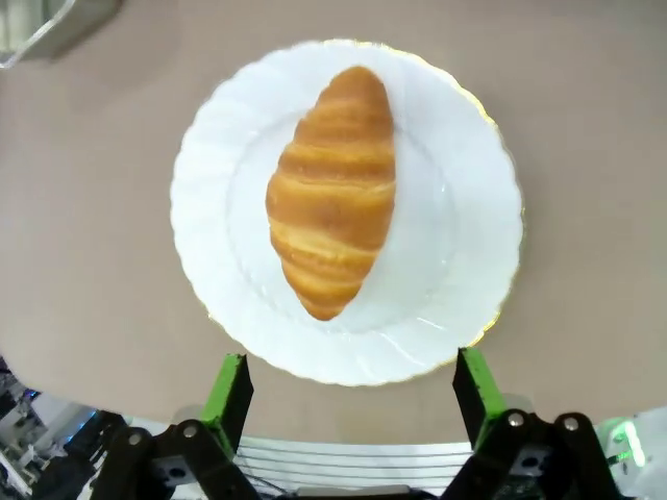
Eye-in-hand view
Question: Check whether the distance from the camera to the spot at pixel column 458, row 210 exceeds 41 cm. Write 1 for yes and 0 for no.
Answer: 0

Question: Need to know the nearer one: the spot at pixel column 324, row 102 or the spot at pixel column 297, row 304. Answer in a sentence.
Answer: In the depth comparison of the spot at pixel column 324, row 102 and the spot at pixel column 297, row 304, the closer one is the spot at pixel column 324, row 102.

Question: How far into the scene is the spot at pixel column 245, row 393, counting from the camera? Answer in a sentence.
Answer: In camera coordinates, the spot at pixel column 245, row 393 has a depth of 12.4 cm.

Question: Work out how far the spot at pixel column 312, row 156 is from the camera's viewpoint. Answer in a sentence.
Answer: The spot at pixel column 312, row 156 has a depth from the camera of 17.6 cm.

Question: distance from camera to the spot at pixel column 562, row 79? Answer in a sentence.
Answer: The spot at pixel column 562, row 79 sits 16.7 cm from the camera.

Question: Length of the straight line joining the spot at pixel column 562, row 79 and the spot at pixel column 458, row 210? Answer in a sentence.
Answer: The Euclidean distance from the spot at pixel column 562, row 79 to the spot at pixel column 458, row 210 measures 10.0 cm.

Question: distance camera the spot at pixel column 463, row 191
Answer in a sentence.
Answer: As far as I can tell, the spot at pixel column 463, row 191 is 19.7 cm from the camera.

